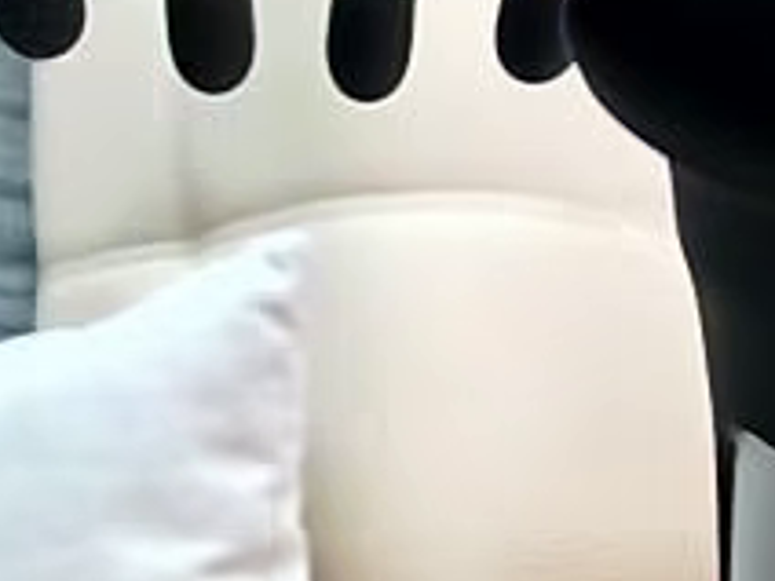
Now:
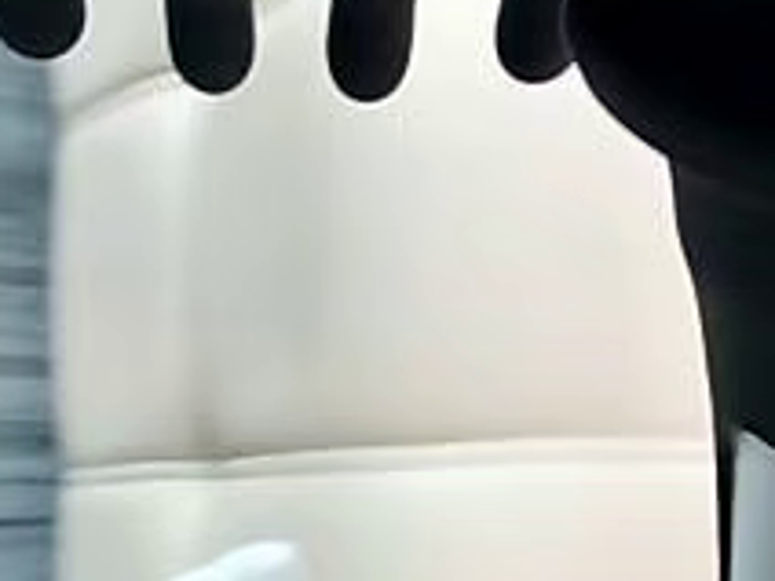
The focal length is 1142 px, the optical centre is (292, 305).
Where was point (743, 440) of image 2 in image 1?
on the gripper
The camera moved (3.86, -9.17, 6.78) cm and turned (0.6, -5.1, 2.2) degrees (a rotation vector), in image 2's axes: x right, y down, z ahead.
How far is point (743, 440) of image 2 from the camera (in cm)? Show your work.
Same point in image 1: it moves with the camera, so can't triangulate
Depth by eye ≈ 7.0 cm
